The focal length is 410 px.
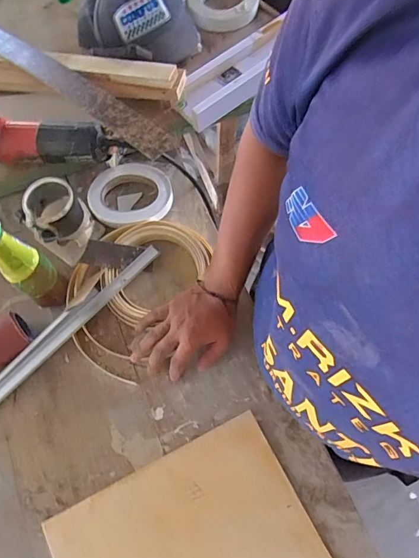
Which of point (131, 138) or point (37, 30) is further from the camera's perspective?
point (37, 30)

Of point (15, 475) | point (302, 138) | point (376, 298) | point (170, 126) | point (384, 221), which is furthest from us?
point (170, 126)

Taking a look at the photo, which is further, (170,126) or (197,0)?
(197,0)

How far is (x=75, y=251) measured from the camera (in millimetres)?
645

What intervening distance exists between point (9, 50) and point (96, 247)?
40.7cm

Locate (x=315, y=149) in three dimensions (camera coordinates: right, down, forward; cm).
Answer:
(6.8, -8.4, 27.3)

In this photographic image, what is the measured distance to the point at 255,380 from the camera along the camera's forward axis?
58.1 centimetres

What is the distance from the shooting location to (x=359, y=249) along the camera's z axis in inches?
10.06

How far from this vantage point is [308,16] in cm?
26.6

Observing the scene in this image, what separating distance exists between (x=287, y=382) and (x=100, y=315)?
31.1cm

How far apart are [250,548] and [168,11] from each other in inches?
31.47

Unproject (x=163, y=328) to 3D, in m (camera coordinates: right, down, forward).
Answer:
(-0.062, 0.067, 0.556)

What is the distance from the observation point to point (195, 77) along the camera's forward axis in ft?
2.20

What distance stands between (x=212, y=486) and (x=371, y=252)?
15.66 inches

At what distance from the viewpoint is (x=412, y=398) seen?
27.9 centimetres

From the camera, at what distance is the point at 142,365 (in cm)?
59.2

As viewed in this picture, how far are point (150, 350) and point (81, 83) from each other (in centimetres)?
44.0

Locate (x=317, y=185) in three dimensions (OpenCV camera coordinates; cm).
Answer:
(6.9, -6.0, 27.2)

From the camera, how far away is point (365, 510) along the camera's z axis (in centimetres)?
123.9

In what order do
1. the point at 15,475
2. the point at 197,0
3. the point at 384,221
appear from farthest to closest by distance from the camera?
the point at 197,0
the point at 15,475
the point at 384,221

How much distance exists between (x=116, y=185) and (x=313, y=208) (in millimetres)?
481

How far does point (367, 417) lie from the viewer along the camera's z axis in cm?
33.4

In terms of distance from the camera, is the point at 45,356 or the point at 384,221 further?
the point at 45,356
